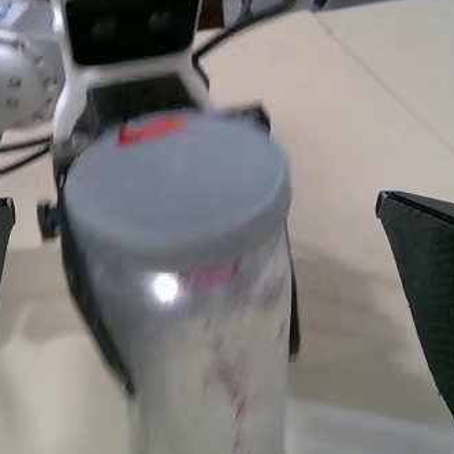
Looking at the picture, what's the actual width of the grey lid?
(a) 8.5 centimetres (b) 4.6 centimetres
(b)
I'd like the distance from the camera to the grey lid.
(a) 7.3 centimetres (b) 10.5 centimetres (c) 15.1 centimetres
(b)
